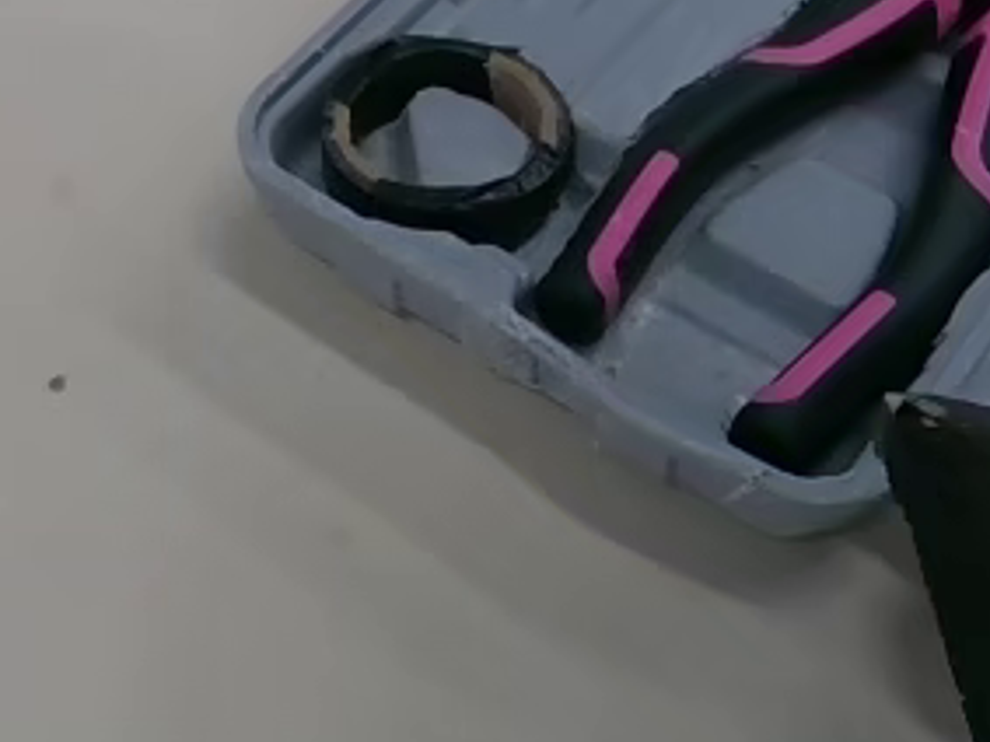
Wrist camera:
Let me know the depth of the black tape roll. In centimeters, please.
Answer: 22.1
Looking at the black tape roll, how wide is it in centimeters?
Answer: 4.2
